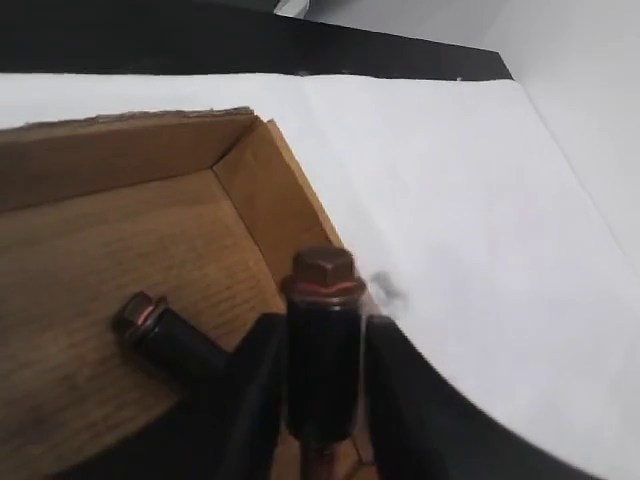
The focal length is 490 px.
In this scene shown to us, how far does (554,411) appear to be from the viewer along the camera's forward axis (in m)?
0.336

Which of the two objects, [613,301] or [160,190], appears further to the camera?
[613,301]

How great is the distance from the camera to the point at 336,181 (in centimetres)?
29.8

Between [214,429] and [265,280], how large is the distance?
161 millimetres

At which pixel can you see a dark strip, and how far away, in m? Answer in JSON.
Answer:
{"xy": [199, 45], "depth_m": 0.277}

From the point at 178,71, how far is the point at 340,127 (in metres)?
0.111

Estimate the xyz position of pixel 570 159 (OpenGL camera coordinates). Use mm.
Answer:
(279, 66, -556)

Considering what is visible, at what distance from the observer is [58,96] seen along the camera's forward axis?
0.683 feet

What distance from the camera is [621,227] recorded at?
1.752 feet

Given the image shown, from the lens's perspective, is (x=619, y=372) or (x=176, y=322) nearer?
(x=176, y=322)

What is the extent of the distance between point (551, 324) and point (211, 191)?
290 millimetres

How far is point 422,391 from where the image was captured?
0.082m

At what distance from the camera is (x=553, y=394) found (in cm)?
34.4

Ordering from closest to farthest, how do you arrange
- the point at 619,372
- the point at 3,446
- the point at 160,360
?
the point at 3,446 → the point at 160,360 → the point at 619,372

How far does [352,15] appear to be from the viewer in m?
0.725

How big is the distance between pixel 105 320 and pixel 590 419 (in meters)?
0.343

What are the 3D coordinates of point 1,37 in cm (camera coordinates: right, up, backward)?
(-13.1, 7.5, -20.5)

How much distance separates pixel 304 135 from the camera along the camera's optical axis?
0.298 meters
